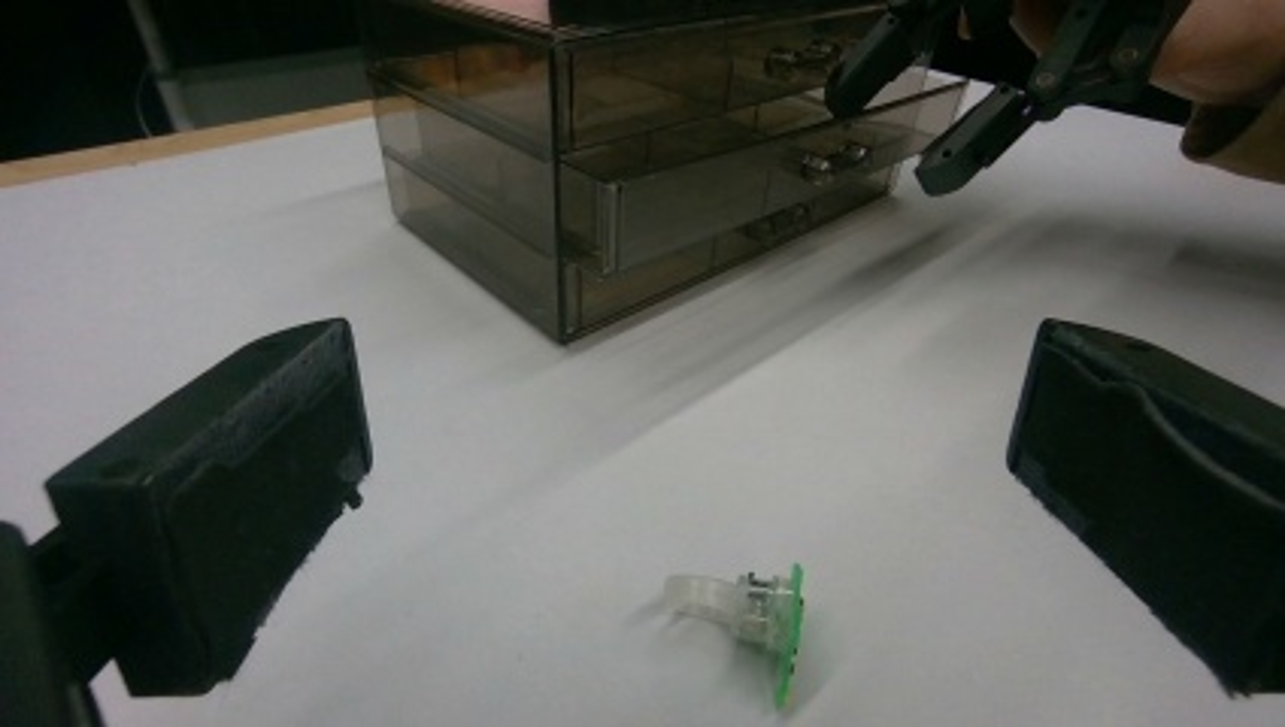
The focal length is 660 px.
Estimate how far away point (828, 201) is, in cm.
32.5
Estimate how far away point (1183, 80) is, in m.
0.257
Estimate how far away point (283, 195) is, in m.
0.334
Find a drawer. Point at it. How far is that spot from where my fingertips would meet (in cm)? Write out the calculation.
Where the fingertips would meet: at (671, 335), depth ≈ 10.8 cm
Drawer: at (662, 189), depth ≈ 22.5 cm
Forward = object depth - fingertip depth = 22.5 - 10.8 = 11.7 cm
Right of the fingertips ≈ 0.2 cm
Down from the fingertips ≈ -5.5 cm
Total distance = √(forward² + right² + down²) = √(11.7² + 0.2² + (-5.5)²) = 12.9 cm
